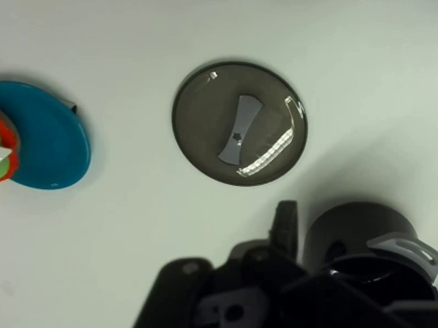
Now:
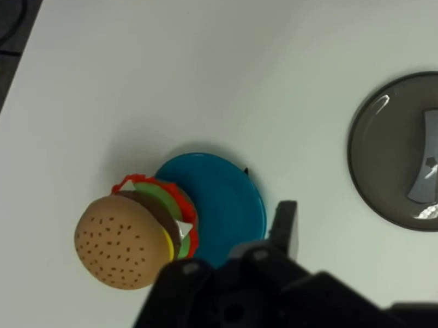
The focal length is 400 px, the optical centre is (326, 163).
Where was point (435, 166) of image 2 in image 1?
[239, 141]
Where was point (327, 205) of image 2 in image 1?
[150, 151]
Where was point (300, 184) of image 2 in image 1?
[128, 130]
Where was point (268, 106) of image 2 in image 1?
[102, 56]
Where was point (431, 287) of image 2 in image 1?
[229, 226]
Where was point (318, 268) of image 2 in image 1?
[137, 200]
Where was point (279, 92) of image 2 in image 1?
[113, 46]
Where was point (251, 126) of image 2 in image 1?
[83, 70]
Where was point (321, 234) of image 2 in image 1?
[142, 173]
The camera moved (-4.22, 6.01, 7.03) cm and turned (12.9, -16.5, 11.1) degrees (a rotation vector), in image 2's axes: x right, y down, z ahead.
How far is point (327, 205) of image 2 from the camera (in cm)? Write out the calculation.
Match in image 1: (150, 151)
Lens distortion: small
With the camera's turn undone = (150, 151) rotated by (-12.9, 16.5, -11.1) degrees = (282, 261)
Parallax in y = 261 - 205 = 56 px
Pixels from centre = 261 - 163 = 98 px
Depth = (focal length * move down - pixels from centre * move ahead) / parallax = (400 * 6.01 - 98 * 7.03) / 56 = (2404 - 688.94) / 56 = 1715.06 / 56 = 30.6 cm
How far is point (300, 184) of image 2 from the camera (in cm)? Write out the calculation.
Match in image 1: (128, 130)
Lens distortion: small
With the camera's turn undone = (128, 130) rotated by (-12.9, 16.5, -11.1) degrees = (261, 245)
Parallax in y = 245 - 184 = 61 px
Pixels from centre = 245 - 163 = 82 px
Depth = (focal length * move down - pixels from centre * move ahead) / parallax = (400 * 6.01 - 82 * 7.03) / 61 = (2404 - 576.46) / 61 = 1827.54 / 61 = 30.0 cm
